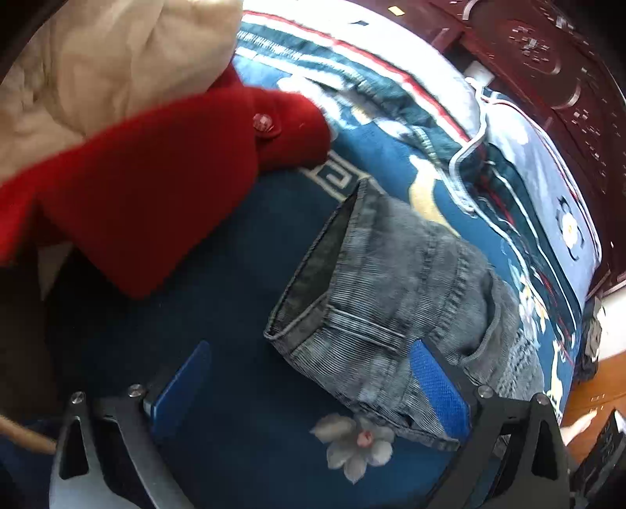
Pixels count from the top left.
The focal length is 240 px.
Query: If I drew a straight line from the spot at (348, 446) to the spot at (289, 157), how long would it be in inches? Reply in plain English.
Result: The distance from the spot at (348, 446) to the spot at (289, 157) is 10 inches.
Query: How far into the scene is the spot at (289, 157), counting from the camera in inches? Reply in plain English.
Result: The depth of the spot at (289, 157) is 9 inches.
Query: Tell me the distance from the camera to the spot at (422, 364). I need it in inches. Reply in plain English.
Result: The camera is separated from the spot at (422, 364) by 4 inches.
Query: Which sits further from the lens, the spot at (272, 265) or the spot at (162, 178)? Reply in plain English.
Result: As for the spot at (162, 178) and the spot at (272, 265), the farther away is the spot at (272, 265).
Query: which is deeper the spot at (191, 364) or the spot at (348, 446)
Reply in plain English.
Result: Of the pair the spot at (191, 364) and the spot at (348, 446), the one farther out is the spot at (348, 446).
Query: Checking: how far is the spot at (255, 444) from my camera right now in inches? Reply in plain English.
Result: The spot at (255, 444) appears at a camera distance of 5 inches.
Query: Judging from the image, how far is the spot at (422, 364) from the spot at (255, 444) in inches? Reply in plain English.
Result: As the crow flies, the spot at (422, 364) to the spot at (255, 444) is 5 inches.
